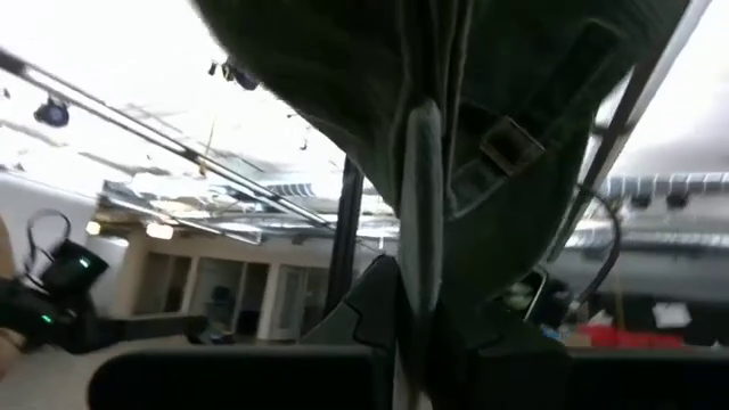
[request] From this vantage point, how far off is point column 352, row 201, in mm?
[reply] The depth is 740 millimeters.
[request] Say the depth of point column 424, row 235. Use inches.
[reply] Maybe 3.0 inches.
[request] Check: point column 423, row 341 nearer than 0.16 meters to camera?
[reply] Yep
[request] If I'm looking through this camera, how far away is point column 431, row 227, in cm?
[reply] Maybe 7.7 centimeters.
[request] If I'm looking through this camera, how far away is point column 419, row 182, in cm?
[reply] 7.7 centimeters, roughly.
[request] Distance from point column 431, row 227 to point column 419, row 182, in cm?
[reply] ~1.0 centimeters
